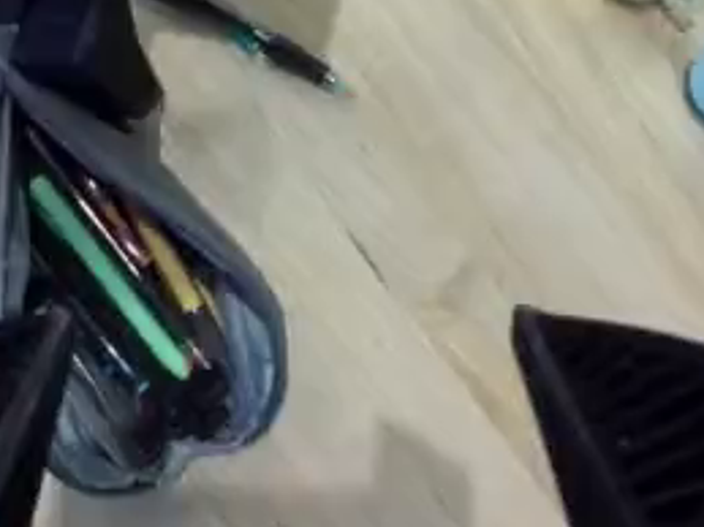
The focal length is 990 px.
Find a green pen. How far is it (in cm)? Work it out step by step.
Position in the image: (55, 207)
Endpoints: (30, 179), (188, 377)
Size in the image = sqrt((188 - 30)^2 + (377 - 179)^2) = 253 px
Real size: about 11.3 cm
Depth = focal length * real size / size in the image = 990 * 11.3 / 253 = 44.2 cm
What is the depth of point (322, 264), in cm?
50.1
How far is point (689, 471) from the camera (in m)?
0.13
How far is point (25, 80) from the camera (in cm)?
40.9
